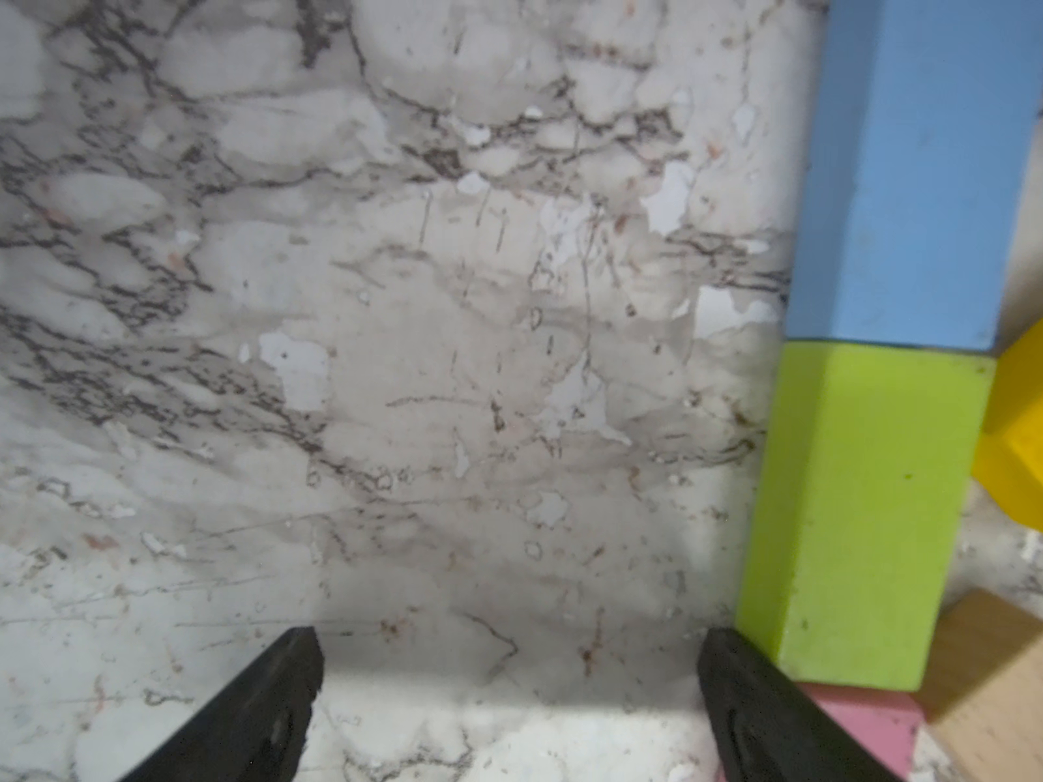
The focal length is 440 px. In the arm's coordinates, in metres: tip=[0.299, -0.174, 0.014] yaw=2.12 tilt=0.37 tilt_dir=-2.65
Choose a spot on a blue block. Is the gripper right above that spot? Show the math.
Blue block: at (931, 69)
Where the gripper would land: (505, 627)
Offset right in the image ≈ 0.069 m
Offset up in the image ≈ 0.102 m
Image right, in the arm's axes = (cos(yaw), sin(yaw)) = (cos(2.12), sin(2.12)) = (-0.522, 0.853)
Image up, in the arm's axes = (-sin(yaw), cos(yaw)) = (-0.853, -0.522)
Move = offset right × image right + offset up × image up = 0.069 × (-0.522, 0.853) + 0.102 × (-0.853, -0.522) = (-0.123, 0.006) m
Target = tip + move = (0.299, -0.174) + (-0.123, 0.006) = (0.176, -0.168) m
Distance to move = √((-0.123)² + 0.006²) = 0.123 m
Lined up (within 0.02 m)? 0.123 ≥ 0.02, so no
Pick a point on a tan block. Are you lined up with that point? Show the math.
Tan block: at (1023, 715)
Where the gripper would land: (505, 627)
Offset right in the image ≈ 0.104 m
Offset up in the image ≈ -0.010 m
Image right, in the arm's axes = (cos(yaw), sin(yaw)) = (cos(2.12), sin(2.12)) = (-0.522, 0.853)
Image up, in the arm's axes = (-sin(yaw), cos(yaw)) = (-0.853, -0.522)
Move = offset right × image right + offset up × image up = 0.104 × (-0.522, 0.853) + (-0.010) × (-0.853, -0.522) = (-0.046, 0.094) m
Target = tip + move = (0.299, -0.174) + (-0.046, 0.094) = (0.253, -0.080) m
Distance to move = √((-0.046)² + 0.094²) = 0.105 m
Lined up (within 0.02 m)? 0.105 ≥ 0.02, so no
